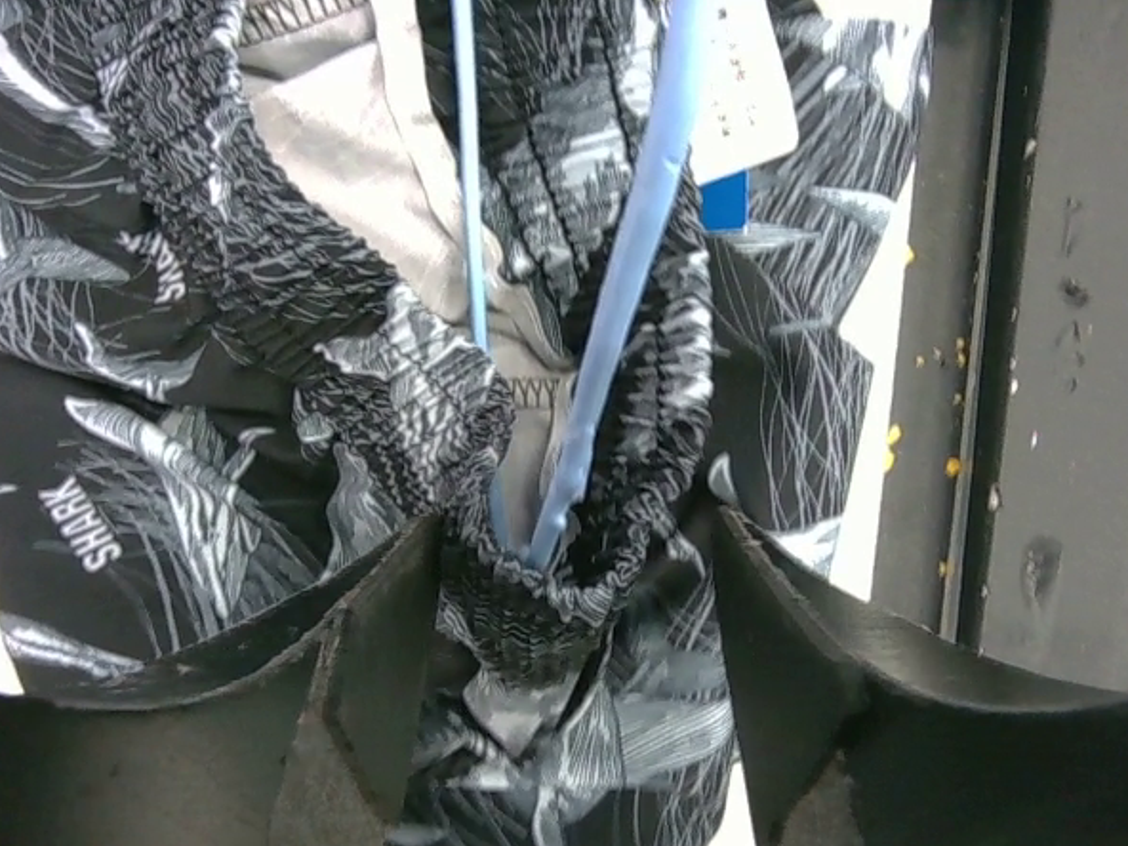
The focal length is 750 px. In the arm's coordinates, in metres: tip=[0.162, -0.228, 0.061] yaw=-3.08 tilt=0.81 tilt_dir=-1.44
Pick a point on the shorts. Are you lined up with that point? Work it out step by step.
Shorts: pixel (155, 456)
Where the gripper would land if lowered vertically: (576, 532)
Offset right in the picture ≈ -0.091 m
Offset up in the picture ≈ 0.015 m
Picture right, in the arm's axes = (cos(yaw), sin(yaw)) = (cos(-3.08), sin(-3.08)) = (-0.998, -0.062)
Picture up, in the arm's axes = (-sin(yaw), cos(yaw)) = (0.062, -0.998)
Move = offset right × picture right + offset up × picture up = -0.091 × (-0.998, -0.062) + 0.015 × (0.062, -0.998) = (0.092, -0.009) m
Goal = tip + move = (0.162, -0.228) + (0.092, -0.009) = (0.254, -0.237) m
Length of the move = √(0.092² + (-0.009)²) = 0.092 m
Lined up (within 0.02 m)? 0.092 ≥ 0.02, so no
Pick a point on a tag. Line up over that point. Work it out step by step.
Tag: pixel (745, 75)
Where the gripper would land if lowered vertically: (576, 532)
Offset right in the picture ≈ 0.035 m
Offset up in the picture ≈ 0.094 m
Picture right, in the arm's axes = (cos(yaw), sin(yaw)) = (cos(-3.08), sin(-3.08)) = (-0.998, -0.062)
Picture up, in the arm's axes = (-sin(yaw), cos(yaw)) = (0.062, -0.998)
Move = offset right × picture right + offset up × picture up = 0.035 × (-0.998, -0.062) + 0.094 × (0.062, -0.998) = (-0.029, -0.096) m
Goal = tip + move = (0.162, -0.228) + (-0.029, -0.096) = (0.133, -0.324) m
Length of the move = √((-0.029)² + (-0.096)²) = 0.100 m
Lined up before the move (within 0.02 m)? 0.100 ≥ 0.02, so no
